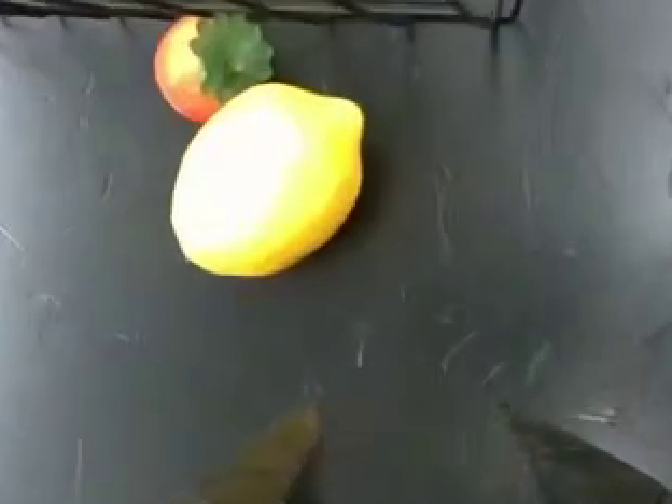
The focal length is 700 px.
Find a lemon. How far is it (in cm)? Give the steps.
Position in the image: (268, 184)
Edge pixels: (245, 274), (292, 86)
Size in the image = sqrt((292 - 245)**2 + (274 - 86)**2) = 194 px
True size ~ 5.8 cm
Depth = focal length * true size / size in the image = 700 * 5.8 / 194 = 20.9 cm
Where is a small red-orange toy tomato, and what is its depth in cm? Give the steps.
Position in the image: (212, 65)
Edge pixels: (159, 90), (259, 26)
Size in the image = sqrt((259 - 159)**2 + (90 - 26)**2) = 119 px
True size ~ 3.8 cm
Depth = focal length * true size / size in the image = 700 * 3.8 / 119 = 22.4 cm
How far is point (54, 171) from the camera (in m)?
0.274
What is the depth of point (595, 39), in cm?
21.5
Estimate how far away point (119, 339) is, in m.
0.271
